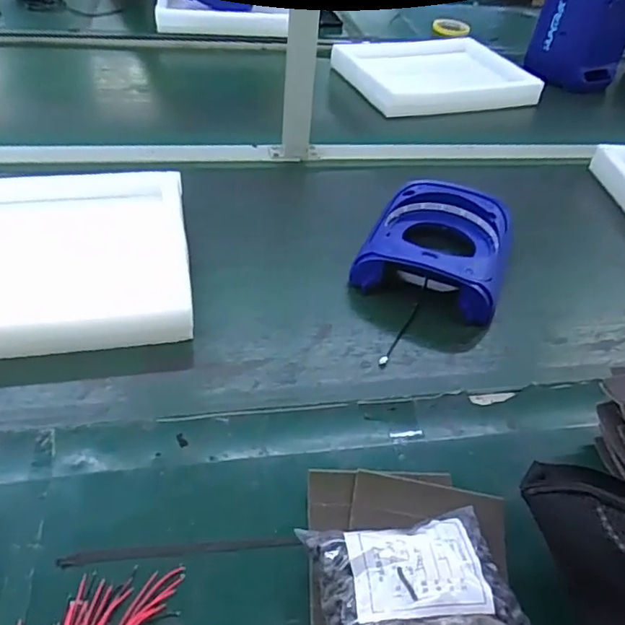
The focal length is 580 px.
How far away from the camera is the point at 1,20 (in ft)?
3.92

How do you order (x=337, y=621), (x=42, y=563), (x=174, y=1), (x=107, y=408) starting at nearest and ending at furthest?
(x=337, y=621), (x=42, y=563), (x=107, y=408), (x=174, y=1)

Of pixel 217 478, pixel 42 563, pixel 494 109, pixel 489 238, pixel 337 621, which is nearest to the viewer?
pixel 337 621

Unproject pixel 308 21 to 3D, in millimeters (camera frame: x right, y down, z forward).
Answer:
(-5, -390, 774)

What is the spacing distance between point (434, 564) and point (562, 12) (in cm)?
111.0

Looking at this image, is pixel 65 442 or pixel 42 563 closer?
pixel 42 563

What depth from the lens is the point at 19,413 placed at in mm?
524

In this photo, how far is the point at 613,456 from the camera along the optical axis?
1.693ft

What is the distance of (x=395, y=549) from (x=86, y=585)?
0.22 metres

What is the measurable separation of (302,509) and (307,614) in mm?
81

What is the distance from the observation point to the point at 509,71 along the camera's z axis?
3.735ft

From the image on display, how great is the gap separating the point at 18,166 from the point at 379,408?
627 mm

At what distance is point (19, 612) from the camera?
0.39 m

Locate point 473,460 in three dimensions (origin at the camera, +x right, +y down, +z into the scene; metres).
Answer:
(0.143, 0.132, 0.513)

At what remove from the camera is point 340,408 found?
54.7 centimetres

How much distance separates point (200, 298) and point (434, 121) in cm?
64.0

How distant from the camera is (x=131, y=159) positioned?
2.752ft

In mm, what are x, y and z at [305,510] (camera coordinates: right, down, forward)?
(-6, 160, 465)

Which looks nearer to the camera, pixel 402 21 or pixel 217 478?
pixel 217 478

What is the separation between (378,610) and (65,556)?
0.23m

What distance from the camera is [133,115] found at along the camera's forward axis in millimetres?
2082

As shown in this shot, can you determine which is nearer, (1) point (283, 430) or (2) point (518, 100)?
(1) point (283, 430)

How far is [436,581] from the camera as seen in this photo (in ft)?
1.22
